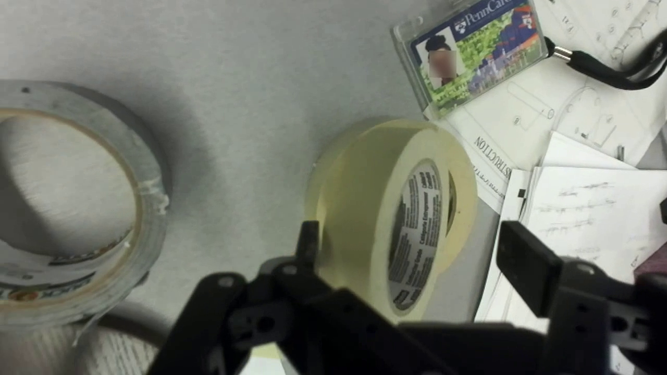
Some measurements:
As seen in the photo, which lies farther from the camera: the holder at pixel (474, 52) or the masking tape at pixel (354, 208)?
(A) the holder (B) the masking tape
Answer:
A
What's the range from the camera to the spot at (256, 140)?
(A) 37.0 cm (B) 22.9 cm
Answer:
B
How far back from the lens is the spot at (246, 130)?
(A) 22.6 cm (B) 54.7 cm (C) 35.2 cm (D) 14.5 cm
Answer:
A
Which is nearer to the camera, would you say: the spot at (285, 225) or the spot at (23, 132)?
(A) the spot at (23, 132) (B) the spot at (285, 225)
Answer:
A
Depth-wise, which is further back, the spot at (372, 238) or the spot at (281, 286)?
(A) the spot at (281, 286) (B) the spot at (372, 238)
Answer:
B
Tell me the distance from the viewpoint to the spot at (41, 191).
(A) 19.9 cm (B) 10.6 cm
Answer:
A
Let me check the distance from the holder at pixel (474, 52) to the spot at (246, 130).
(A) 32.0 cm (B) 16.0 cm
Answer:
B
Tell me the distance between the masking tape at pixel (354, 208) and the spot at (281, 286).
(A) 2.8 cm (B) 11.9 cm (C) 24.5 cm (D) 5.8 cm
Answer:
D
